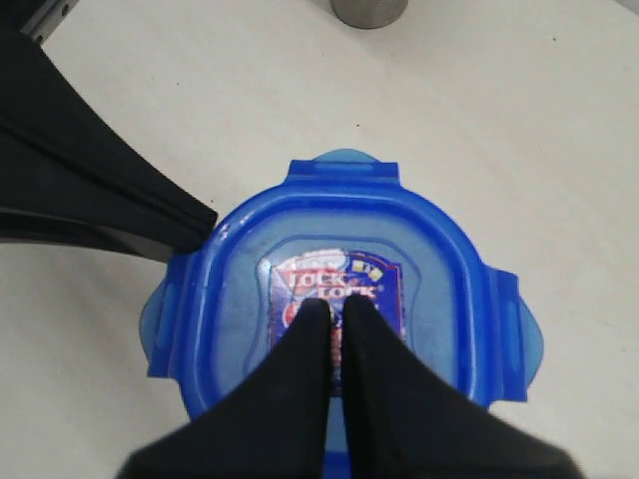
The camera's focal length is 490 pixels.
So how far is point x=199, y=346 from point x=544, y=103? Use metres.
roughly 0.30 m
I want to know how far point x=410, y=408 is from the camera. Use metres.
roughly 0.07 m
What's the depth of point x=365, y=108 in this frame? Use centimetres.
roughly 34 cm
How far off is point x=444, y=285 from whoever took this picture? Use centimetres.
roughly 13 cm
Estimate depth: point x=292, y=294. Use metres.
roughly 0.13 m
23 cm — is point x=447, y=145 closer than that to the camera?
no
